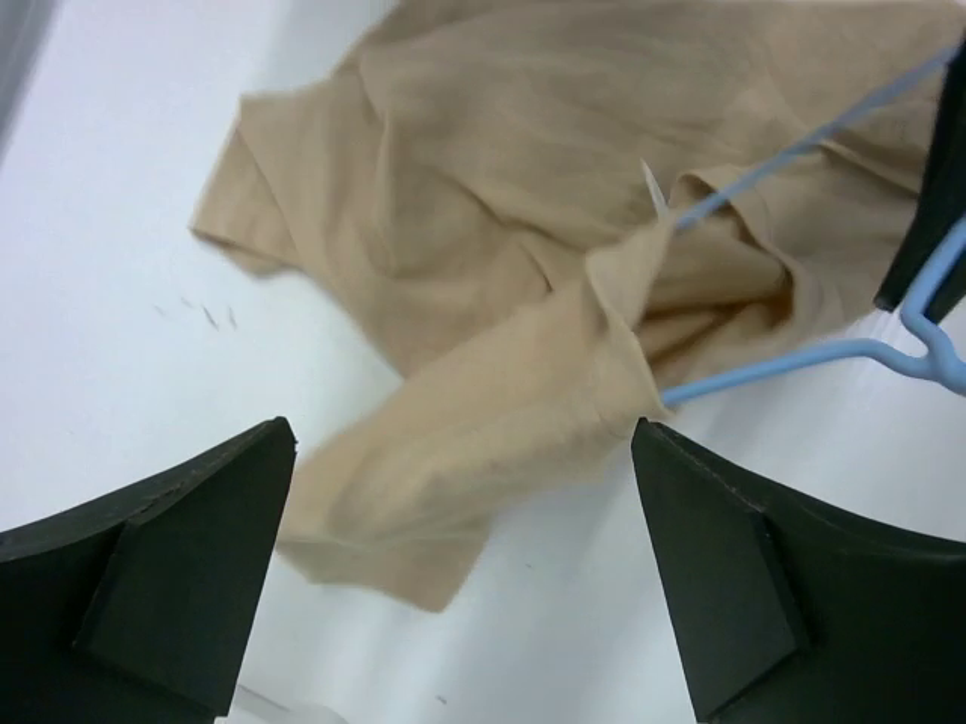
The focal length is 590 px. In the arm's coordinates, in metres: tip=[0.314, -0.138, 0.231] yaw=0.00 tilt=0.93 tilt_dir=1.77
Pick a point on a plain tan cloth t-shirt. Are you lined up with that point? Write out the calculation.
Plain tan cloth t-shirt: at (455, 181)
Spot straight below the gripper: (566, 404)
Gap right in the picture ≈ -0.060 m
Gap up in the picture ≈ 0.132 m
Picture right, in the arm's axes = (cos(yaw), sin(yaw)) = (cos(0.00), sin(0.00)) = (1.000, 0.000)
Picture up, in the arm's axes = (-sin(yaw), cos(yaw)) = (0.000, 1.000)
Move = gap right * picture right + gap up * picture up = -0.060 * (1.000, 0.000) + 0.132 * (0.000, 1.000) = (-0.060, 0.132) m
New position = tip + move = (0.314, -0.138) + (-0.060, 0.132) = (0.254, -0.006) m
Distance to move = sqrt((-0.060)^2 + 0.132^2) = 0.145 m
Lined up (within 0.02 m)? 0.145 >= 0.02, so no
